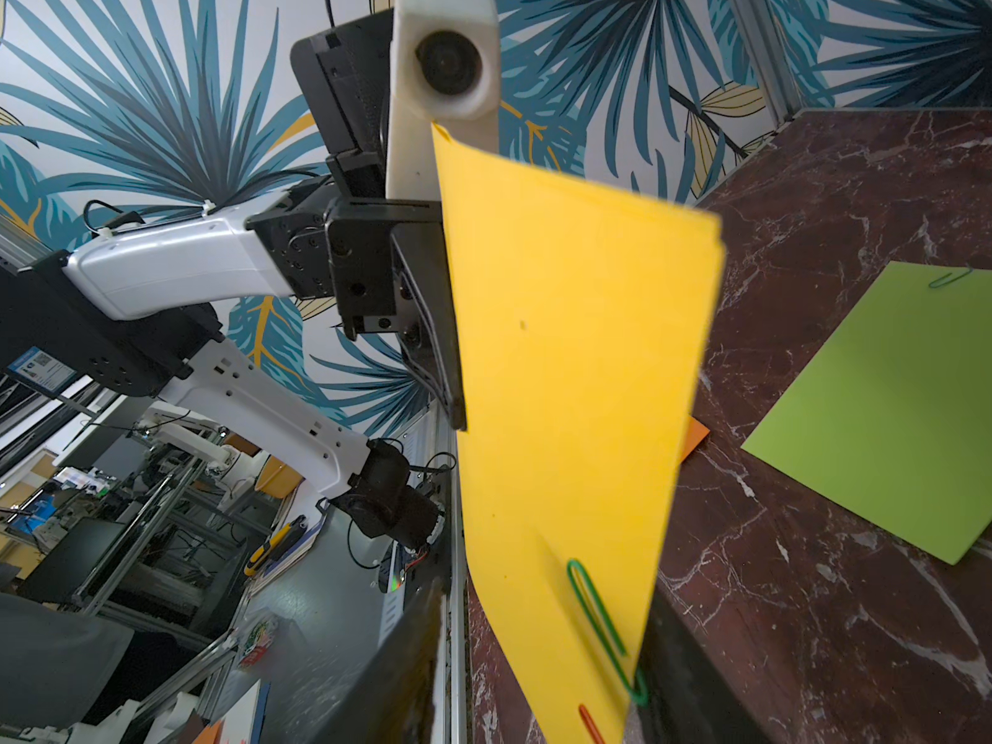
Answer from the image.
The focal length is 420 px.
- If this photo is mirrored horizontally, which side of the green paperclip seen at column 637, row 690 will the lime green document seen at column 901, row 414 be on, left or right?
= left
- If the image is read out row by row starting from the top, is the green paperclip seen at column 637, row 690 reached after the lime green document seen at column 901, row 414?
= yes
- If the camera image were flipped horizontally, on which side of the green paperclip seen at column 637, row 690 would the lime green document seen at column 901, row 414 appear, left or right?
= left
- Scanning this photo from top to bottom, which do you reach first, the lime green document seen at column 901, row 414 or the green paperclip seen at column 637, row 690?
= the lime green document
